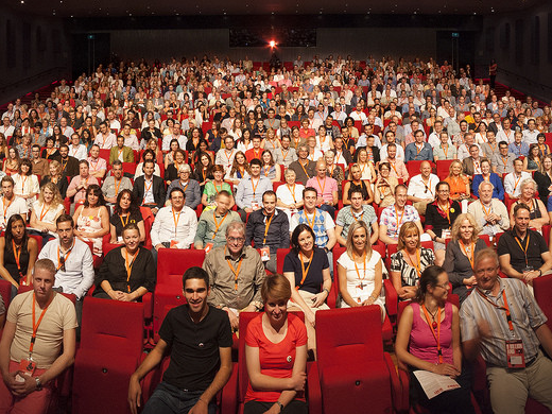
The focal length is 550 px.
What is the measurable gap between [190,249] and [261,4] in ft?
46.0

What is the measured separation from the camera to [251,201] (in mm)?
5661

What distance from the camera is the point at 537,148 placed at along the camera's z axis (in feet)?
14.3

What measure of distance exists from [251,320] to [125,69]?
16.5 meters

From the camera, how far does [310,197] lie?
462 cm

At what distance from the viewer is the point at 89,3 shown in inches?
561

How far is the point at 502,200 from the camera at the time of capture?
13.9 feet

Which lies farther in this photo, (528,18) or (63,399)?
(528,18)

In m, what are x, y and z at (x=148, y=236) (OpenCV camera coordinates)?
(-1.08, 0.25, 4.66)

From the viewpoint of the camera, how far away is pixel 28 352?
3.16m

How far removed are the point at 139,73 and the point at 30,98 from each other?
12.6 meters

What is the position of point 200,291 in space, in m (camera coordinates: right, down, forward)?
(-0.40, 0.45, 2.91)

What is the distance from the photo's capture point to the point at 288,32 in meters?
18.8

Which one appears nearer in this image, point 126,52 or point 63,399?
point 63,399

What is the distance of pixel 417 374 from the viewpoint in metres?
3.01

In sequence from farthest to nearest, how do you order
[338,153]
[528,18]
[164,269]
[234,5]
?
[234,5] > [338,153] > [528,18] > [164,269]

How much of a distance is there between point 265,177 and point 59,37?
2.82 meters

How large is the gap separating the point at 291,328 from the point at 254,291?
0.90m

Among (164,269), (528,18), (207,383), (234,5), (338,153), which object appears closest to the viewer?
(207,383)

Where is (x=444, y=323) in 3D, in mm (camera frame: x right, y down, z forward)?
(962, 664, 3081)

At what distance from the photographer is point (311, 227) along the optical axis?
4.40 m

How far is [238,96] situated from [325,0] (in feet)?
18.8

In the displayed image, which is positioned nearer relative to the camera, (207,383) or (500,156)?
(207,383)
